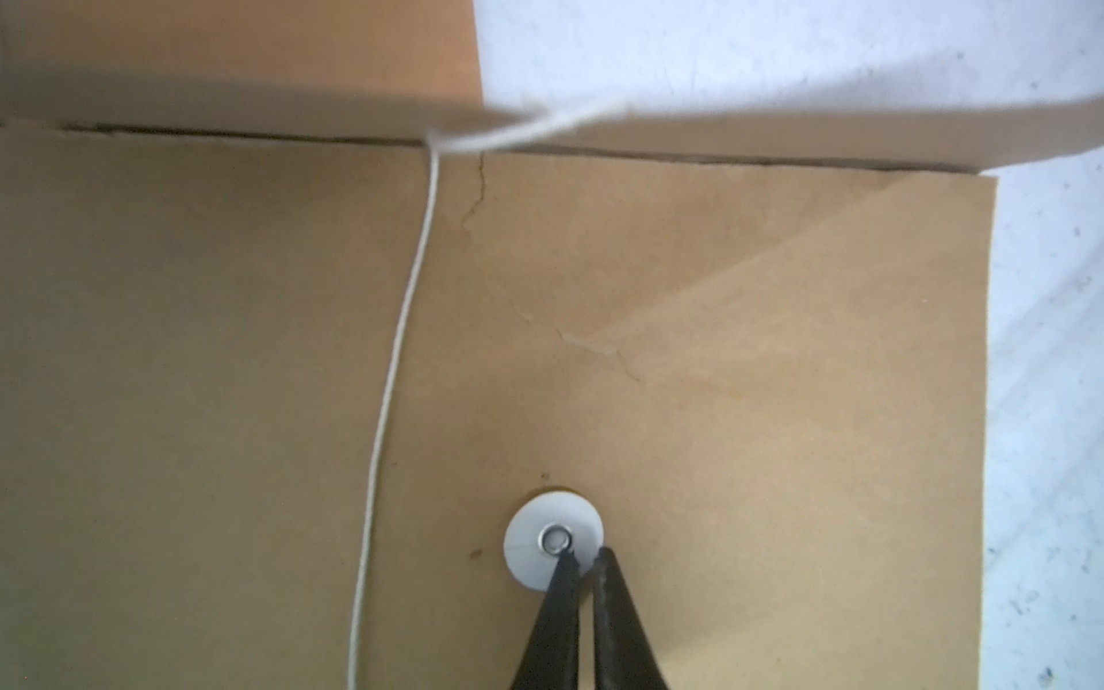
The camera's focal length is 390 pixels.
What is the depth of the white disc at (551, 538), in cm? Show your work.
Real span ~ 2.5 cm
Edges: (506, 561), (599, 515)
Span in the image = sqrt((599 - 506)**2 + (561 - 515)**2) = 104 px
Depth = focal length * real span / span in the image = 390 * 2.5 / 104 = 9.4 cm
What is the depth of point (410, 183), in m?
0.088
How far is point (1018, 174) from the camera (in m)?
0.106
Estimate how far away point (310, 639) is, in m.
0.089
